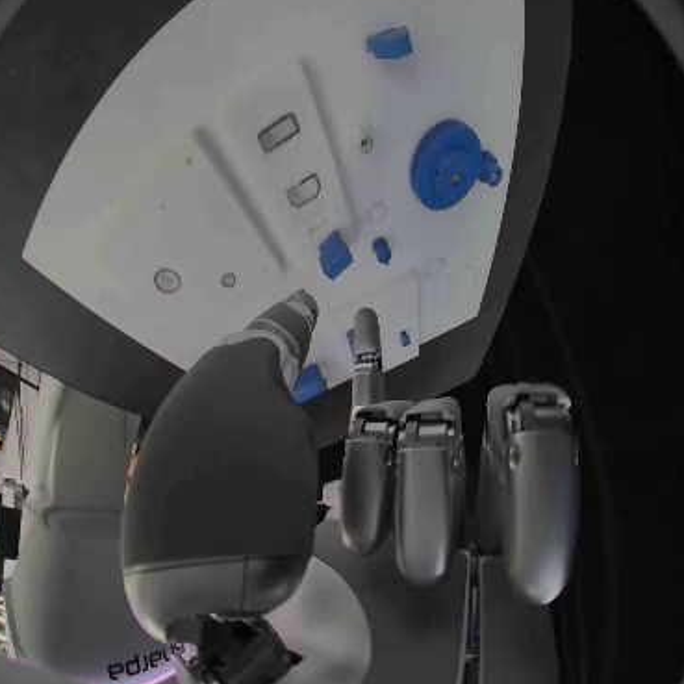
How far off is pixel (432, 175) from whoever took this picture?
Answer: 165 mm
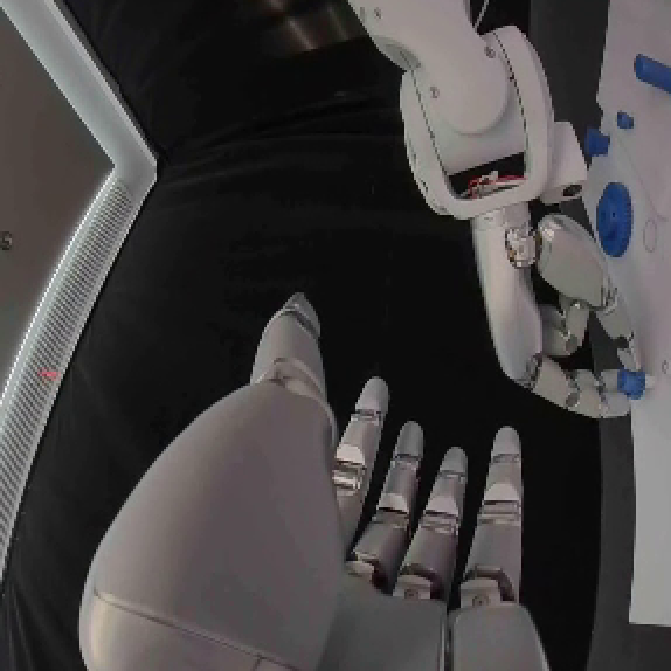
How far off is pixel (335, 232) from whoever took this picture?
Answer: 767 mm
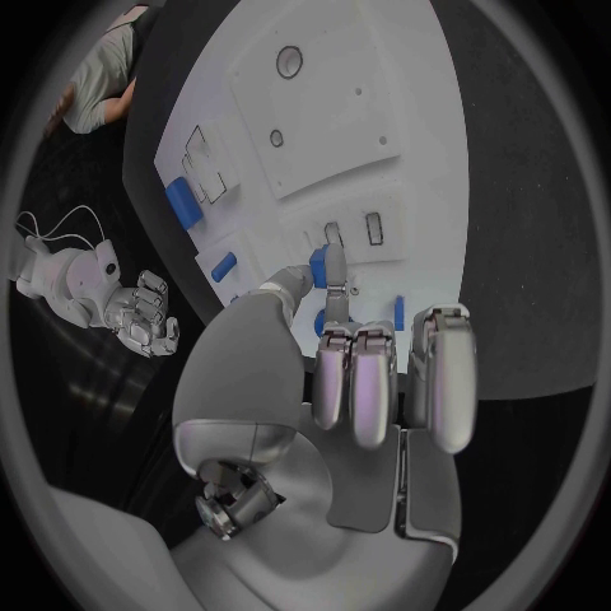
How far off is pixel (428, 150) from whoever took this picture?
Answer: 83 mm
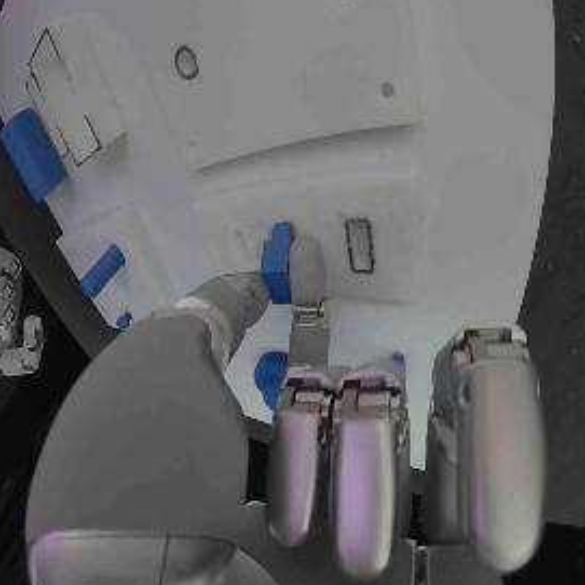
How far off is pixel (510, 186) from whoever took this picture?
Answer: 96 mm
